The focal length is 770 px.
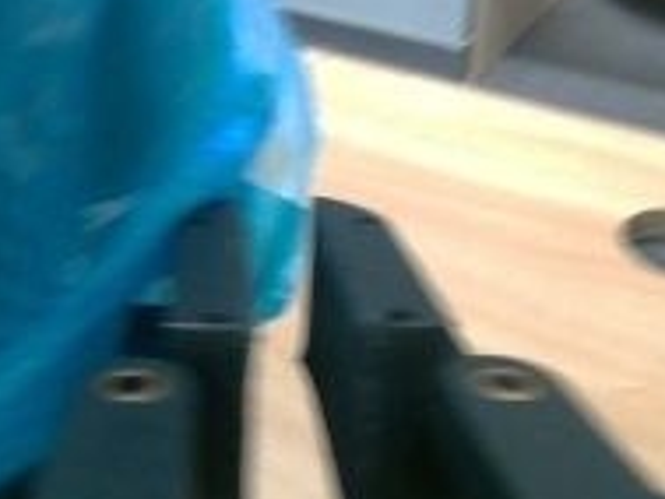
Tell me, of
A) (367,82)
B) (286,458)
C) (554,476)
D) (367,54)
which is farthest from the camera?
(367,54)

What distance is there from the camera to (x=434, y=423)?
7.5 centimetres

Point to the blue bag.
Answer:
(265, 184)

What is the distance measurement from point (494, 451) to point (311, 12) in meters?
1.780

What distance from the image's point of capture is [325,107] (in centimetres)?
46.4

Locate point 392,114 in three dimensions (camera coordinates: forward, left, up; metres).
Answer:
(0.458, -0.033, 0.080)

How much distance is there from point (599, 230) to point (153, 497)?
0.350m

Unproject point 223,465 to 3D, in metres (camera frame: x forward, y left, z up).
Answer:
(0.079, 0.011, -0.022)

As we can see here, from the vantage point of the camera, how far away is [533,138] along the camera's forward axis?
0.438 m

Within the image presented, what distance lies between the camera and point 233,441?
0.259ft

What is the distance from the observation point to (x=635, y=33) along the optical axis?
178.5 cm

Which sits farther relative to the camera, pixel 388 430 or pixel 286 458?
pixel 286 458

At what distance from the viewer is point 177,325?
2.98 inches

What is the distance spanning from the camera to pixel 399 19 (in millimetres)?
1662

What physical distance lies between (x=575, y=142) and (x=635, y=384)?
16.7cm

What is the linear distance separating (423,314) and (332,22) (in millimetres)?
1746

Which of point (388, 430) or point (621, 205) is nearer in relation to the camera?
point (388, 430)

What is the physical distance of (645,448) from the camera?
0.287m
